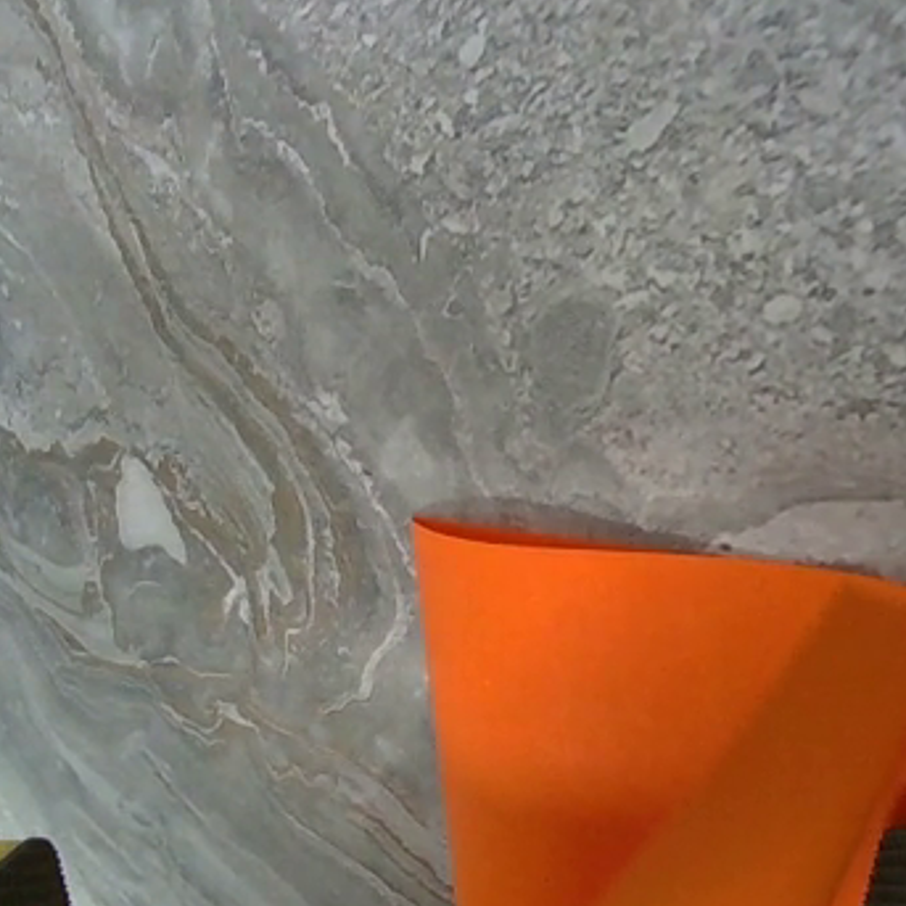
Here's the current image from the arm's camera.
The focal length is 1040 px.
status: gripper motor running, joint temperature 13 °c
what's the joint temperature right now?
the joint temperature is 13 °c.
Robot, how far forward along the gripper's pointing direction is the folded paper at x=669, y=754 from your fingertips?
Estimated 1.4 cm.
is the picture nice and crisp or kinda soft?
it's kinda soft, with the fine details looking a bit blurry.
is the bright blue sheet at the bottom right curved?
it's curved, but it's orange, not blue
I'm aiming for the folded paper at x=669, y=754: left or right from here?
I'm going with right.
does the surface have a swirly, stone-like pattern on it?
yes, it does
